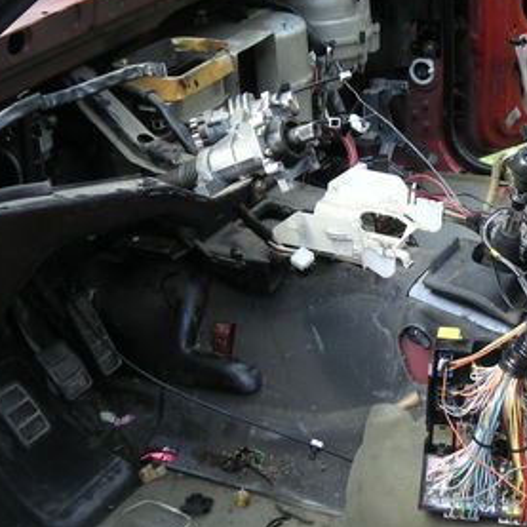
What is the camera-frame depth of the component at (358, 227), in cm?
166.0
